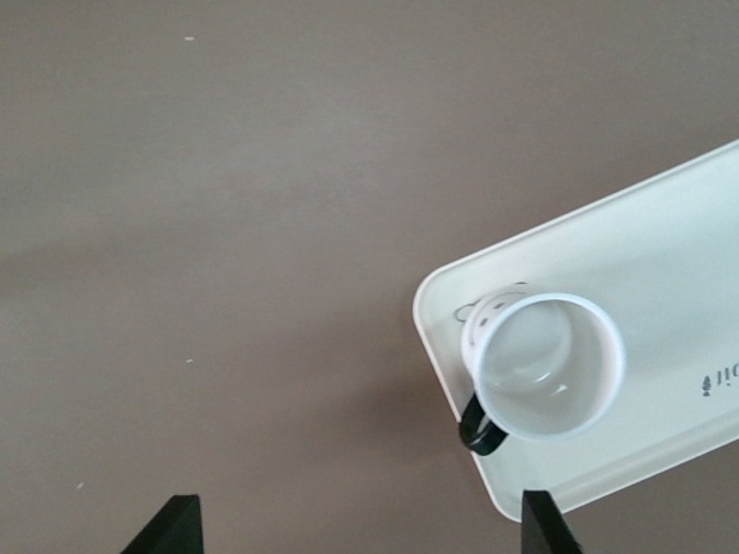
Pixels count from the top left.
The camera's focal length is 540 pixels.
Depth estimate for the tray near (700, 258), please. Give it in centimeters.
The z-distance from the camera to the tray near (700, 258) is 41.6 cm.

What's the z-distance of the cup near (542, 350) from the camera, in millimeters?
From the lens, the cup near (542, 350) is about 416 mm away.

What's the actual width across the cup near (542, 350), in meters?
The cup near (542, 350) measures 0.097 m across.

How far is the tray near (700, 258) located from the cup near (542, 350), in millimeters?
A straight line from the tray near (700, 258) to the cup near (542, 350) would be 142 mm long.

